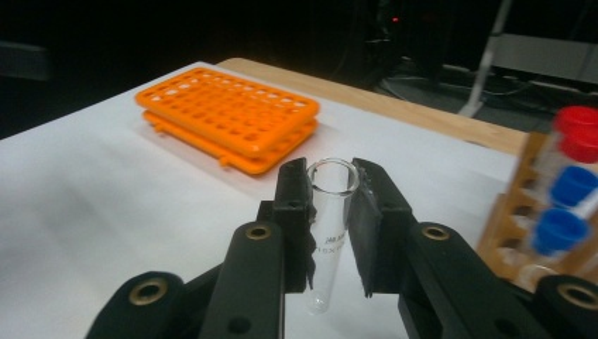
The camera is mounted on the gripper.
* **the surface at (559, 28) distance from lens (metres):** 1.45
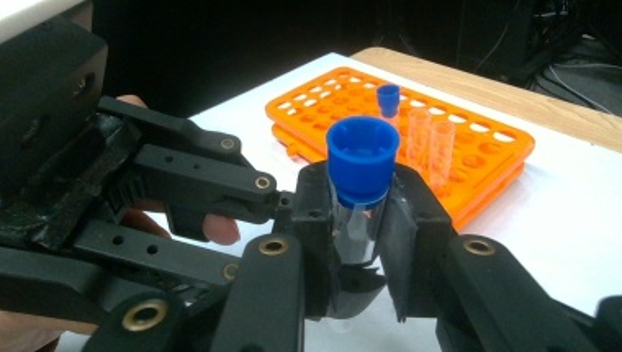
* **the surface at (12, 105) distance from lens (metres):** 0.09
